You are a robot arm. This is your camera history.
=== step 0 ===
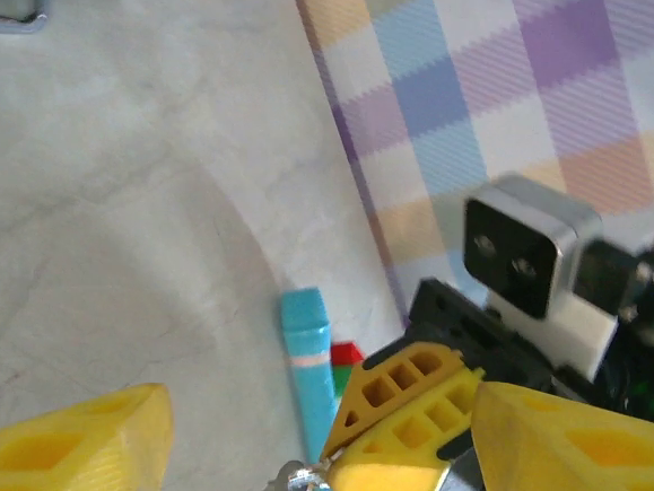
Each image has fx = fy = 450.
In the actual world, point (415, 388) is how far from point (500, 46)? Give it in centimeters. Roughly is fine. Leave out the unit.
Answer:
54
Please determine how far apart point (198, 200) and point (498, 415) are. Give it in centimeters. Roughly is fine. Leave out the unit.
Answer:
33
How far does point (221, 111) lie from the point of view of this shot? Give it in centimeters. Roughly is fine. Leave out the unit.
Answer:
43
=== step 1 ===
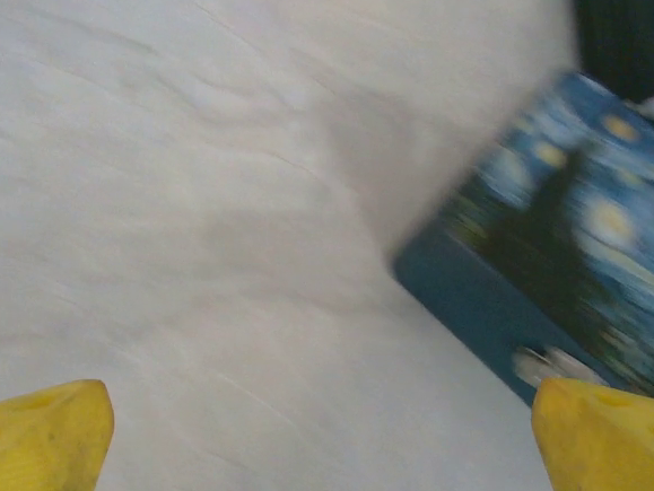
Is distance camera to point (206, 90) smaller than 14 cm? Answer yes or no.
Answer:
no
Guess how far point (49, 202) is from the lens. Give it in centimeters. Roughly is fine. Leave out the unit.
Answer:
22
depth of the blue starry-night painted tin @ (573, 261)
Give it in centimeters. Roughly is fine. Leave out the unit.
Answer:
19
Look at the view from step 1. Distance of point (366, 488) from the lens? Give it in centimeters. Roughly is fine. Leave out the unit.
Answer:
21
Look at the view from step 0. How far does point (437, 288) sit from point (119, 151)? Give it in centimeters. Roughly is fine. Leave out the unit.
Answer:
25
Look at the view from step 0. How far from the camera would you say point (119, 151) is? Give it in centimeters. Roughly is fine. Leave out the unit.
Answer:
32
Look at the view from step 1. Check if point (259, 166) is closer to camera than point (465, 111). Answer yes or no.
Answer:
yes
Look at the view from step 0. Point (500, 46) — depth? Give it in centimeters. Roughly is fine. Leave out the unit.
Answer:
57
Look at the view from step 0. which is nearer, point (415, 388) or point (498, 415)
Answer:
point (498, 415)
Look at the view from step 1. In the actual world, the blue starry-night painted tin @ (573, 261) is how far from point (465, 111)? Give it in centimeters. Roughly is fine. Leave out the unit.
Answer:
15
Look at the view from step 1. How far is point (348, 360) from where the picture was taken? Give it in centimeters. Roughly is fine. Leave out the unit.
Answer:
23
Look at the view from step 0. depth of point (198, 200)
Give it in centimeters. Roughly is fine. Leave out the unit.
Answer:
38
